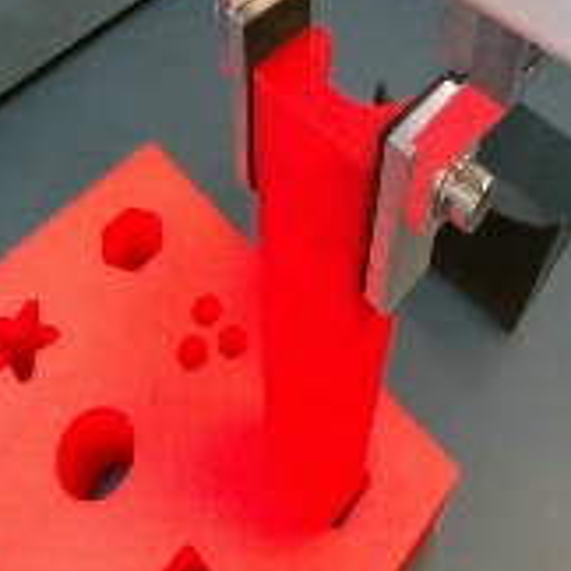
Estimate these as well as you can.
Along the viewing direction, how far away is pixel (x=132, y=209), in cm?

Approximately 32.0 cm

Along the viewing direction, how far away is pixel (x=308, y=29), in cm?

Approximately 13.7 cm

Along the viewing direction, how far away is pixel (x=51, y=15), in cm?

Approximately 44.4 cm

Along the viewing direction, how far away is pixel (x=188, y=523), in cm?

Approximately 23.4 cm

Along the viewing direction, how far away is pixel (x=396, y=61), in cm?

Approximately 45.8 cm

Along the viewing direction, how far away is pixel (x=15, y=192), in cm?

Approximately 38.9 cm

